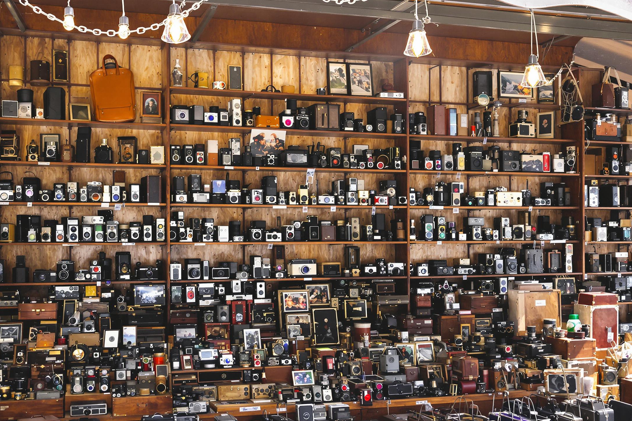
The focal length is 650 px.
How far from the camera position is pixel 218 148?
6.66 m

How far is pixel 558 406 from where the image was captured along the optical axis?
5564mm

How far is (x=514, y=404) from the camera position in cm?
515

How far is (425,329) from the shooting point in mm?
6700

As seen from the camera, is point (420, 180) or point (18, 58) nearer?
point (18, 58)

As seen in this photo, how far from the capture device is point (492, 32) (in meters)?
7.34

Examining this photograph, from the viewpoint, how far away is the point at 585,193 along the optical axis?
25.3 feet

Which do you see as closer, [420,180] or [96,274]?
[96,274]

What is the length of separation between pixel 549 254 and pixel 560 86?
1.98 m

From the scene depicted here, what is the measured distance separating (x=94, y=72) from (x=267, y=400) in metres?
3.44

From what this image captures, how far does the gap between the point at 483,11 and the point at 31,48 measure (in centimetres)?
433

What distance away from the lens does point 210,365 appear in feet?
18.6

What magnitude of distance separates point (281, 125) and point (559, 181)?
3.61 meters

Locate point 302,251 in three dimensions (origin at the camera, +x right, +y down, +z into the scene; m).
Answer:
(-0.14, 0.45, 7.07)

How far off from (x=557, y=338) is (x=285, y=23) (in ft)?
13.8

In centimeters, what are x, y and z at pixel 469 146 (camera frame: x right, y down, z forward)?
(174, -73, 738)

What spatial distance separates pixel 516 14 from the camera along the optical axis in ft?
19.7

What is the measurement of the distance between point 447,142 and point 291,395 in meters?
3.63

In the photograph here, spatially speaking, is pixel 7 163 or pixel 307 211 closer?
pixel 7 163

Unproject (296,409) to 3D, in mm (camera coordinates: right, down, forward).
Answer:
(-147, 1539, 4986)

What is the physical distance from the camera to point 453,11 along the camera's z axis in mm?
5878
